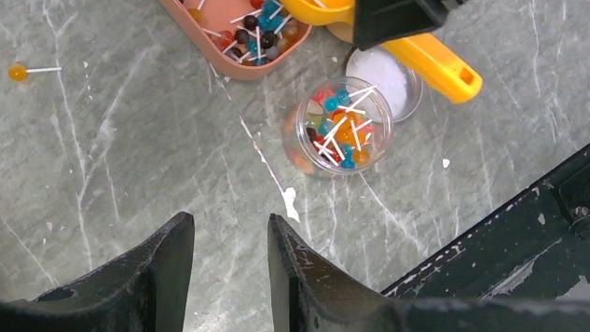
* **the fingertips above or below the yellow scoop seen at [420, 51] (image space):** below
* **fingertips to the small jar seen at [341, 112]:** 230 mm
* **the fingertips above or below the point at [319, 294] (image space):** above
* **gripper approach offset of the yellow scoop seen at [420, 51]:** 169 mm
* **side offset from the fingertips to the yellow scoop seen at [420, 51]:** 130 mm to the right
